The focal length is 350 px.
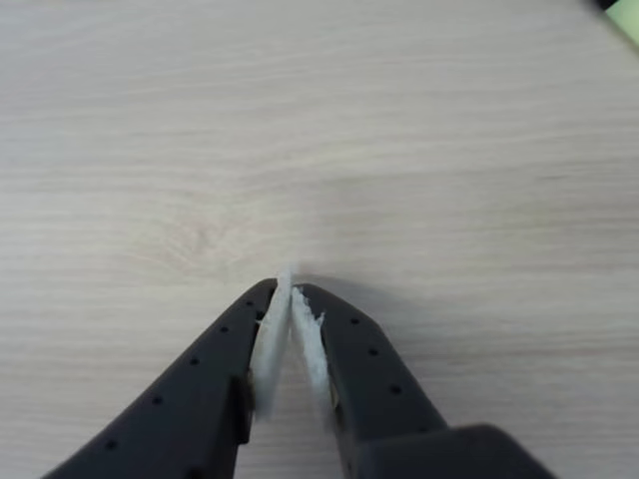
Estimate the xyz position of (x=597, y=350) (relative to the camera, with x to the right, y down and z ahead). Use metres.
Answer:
(0.094, 0.027, 0.105)

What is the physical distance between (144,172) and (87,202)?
2.5 cm

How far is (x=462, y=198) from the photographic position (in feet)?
0.38

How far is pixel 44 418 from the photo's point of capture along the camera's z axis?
129 millimetres

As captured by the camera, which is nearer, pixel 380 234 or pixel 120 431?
pixel 120 431

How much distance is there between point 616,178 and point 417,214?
6.2 cm

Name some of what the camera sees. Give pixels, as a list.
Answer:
- yellow pen (628,18)

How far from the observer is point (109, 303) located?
0.420 feet

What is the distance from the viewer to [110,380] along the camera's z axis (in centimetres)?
12.6

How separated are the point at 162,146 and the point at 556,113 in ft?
0.45

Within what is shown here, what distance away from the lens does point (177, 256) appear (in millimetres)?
126

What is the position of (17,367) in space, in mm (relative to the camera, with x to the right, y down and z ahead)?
(-104, 40, 132)

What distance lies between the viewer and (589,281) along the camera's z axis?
0.11 metres

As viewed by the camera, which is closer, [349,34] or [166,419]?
[166,419]

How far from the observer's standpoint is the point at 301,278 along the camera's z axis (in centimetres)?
11.9

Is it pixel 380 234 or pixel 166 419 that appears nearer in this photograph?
pixel 166 419

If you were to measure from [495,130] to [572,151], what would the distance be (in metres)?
0.02

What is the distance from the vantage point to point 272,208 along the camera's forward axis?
123mm
